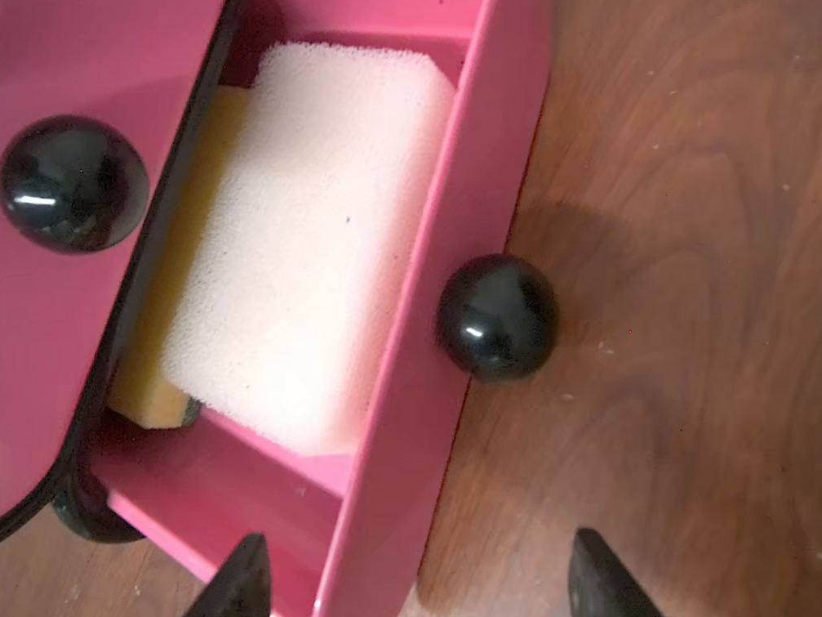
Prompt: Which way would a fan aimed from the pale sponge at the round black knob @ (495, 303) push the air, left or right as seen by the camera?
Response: Right

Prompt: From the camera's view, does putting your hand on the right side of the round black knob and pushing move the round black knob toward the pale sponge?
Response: Yes

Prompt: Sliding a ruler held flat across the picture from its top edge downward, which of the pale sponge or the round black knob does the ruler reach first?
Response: The pale sponge

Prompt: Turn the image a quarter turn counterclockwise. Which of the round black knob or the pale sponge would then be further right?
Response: The round black knob

